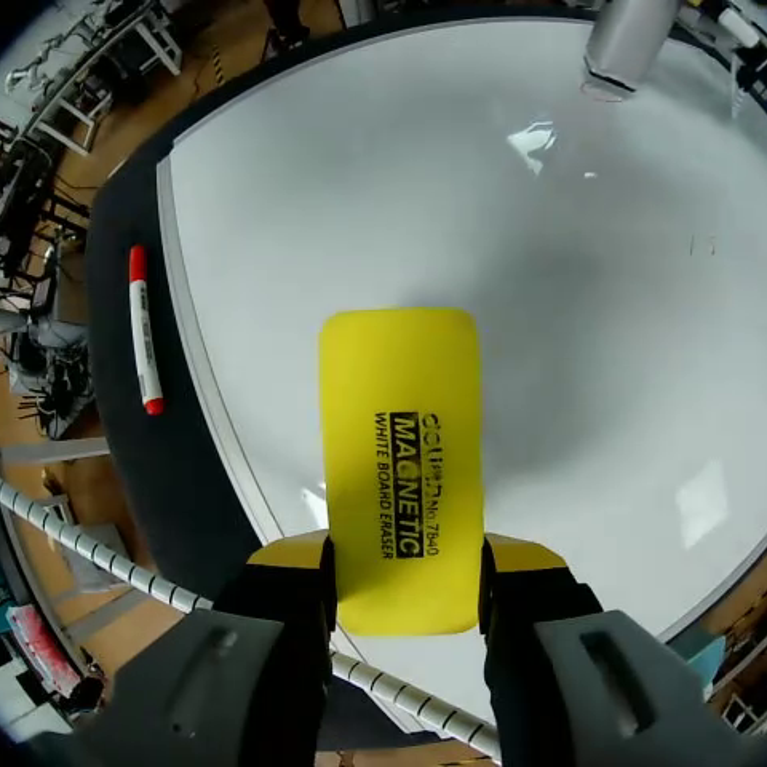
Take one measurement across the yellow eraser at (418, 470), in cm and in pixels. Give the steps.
Physical span: about 4.3 cm
Endpoints: (327, 475), (480, 468)
Span in the image = sqrt((480 - 327)^2 + (475 - 468)^2) = 153 px
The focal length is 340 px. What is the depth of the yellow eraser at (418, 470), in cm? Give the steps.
Distance = focal length * physical span / span in the image = 340 * 4.3 / 153 = 9.6 cm
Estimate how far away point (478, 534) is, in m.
0.090
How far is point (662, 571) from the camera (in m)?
0.156
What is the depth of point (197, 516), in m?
0.188
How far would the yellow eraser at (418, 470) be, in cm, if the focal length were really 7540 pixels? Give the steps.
Distance = focal length * physical span / span in the image = 7540 * 4.3 / 153 = 211.9 cm
